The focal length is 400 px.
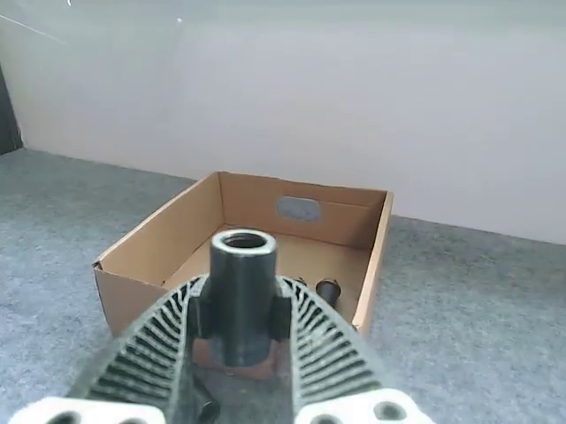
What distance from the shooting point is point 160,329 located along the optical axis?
0.324 ft

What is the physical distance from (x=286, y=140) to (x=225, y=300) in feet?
1.268

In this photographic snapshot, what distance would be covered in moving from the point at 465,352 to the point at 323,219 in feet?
0.566

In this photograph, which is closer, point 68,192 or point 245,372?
point 245,372

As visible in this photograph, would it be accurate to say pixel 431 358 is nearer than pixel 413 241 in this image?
Yes

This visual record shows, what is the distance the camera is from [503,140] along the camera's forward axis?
389mm

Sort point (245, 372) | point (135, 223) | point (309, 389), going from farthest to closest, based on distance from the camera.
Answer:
point (135, 223) → point (245, 372) → point (309, 389)

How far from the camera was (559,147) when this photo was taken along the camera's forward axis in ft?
1.219

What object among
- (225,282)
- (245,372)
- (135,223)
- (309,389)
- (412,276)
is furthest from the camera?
(135,223)

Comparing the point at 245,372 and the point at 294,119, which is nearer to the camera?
the point at 245,372

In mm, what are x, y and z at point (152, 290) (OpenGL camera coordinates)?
(-81, -55, -261)

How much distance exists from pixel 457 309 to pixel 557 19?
0.253 metres

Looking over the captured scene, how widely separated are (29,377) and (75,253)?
0.154m

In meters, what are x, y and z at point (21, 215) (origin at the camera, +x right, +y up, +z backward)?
(-0.308, -0.013, -0.488)

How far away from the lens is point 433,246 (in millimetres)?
412

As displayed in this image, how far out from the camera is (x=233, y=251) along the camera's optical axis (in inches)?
4.26

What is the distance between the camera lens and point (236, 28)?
441 millimetres

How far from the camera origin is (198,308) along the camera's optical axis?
11.2 centimetres

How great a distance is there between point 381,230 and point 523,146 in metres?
0.190

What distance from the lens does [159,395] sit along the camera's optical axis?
79mm

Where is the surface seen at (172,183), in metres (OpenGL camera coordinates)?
(-0.147, 0.030, -0.563)

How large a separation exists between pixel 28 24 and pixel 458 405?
0.670 meters

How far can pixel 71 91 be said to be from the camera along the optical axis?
1.918 feet
